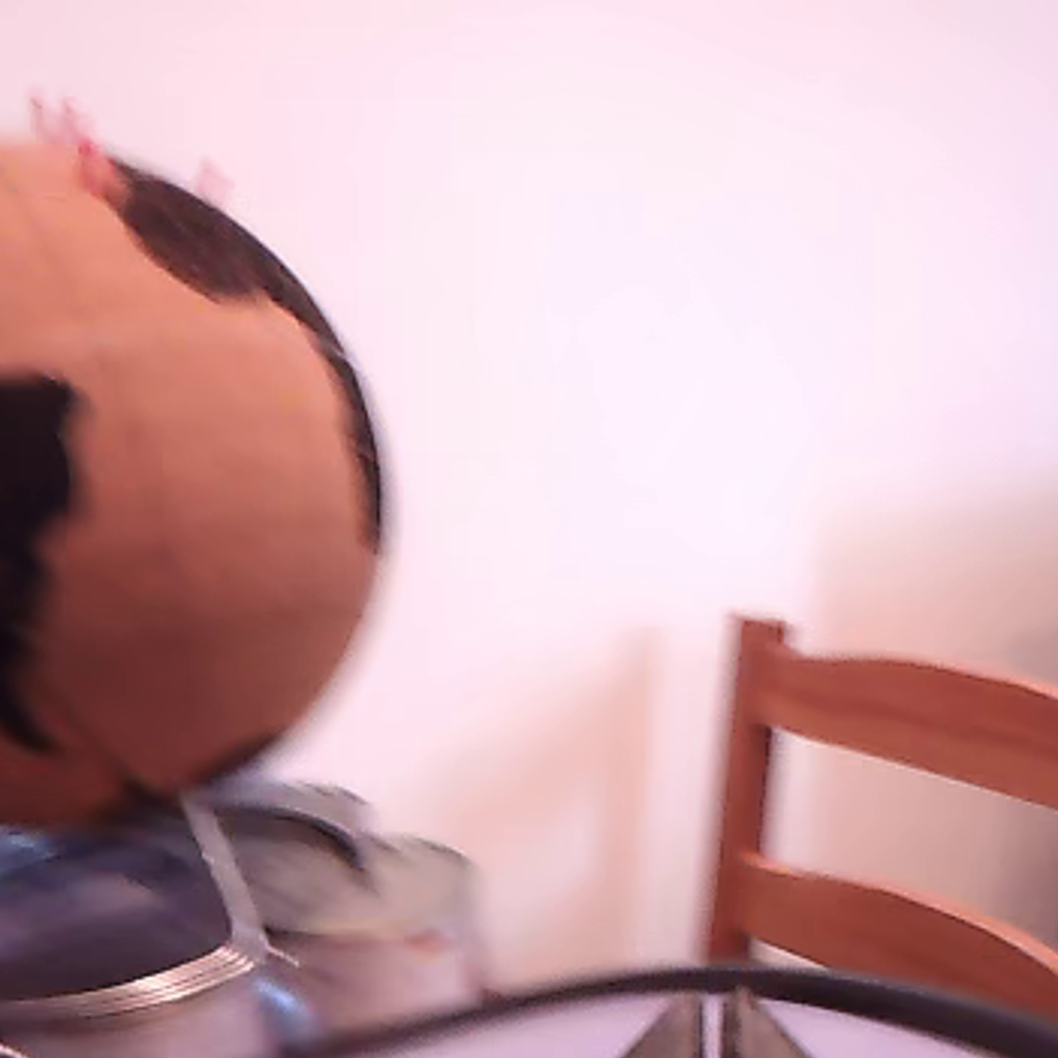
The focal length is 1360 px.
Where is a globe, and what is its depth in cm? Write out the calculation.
Pixel: (37, 489)
Opposite edges: (34, 146), (34, 821)
Size in the image = 821 - 146 = 675 px
True size: about 22.9 cm
Depth = focal length * true size / size in the image = 1360 * 22.9 / 675 = 46.1 cm
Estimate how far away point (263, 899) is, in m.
0.583
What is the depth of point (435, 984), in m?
0.568
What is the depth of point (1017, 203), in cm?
94.2
